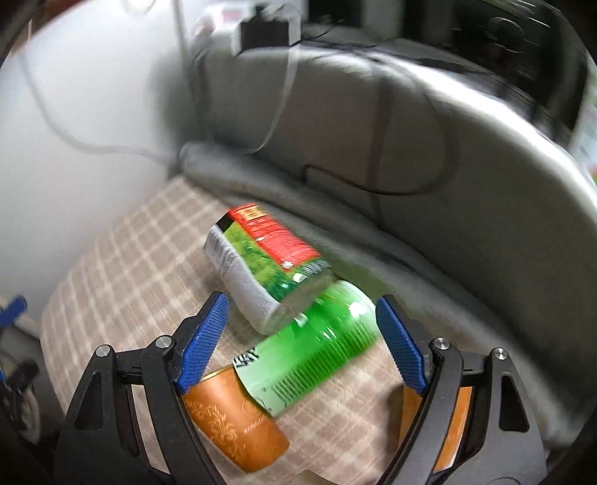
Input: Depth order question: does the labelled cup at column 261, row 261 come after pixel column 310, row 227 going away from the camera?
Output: Nope.
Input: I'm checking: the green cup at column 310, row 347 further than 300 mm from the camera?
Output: Nope.
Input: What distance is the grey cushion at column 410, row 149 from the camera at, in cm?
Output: 14.2 cm.
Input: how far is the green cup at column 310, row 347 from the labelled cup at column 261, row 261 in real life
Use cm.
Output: 7.0 cm.
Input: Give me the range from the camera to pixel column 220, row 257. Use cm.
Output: 18.0 cm.
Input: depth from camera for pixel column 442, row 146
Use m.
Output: 0.123 m.
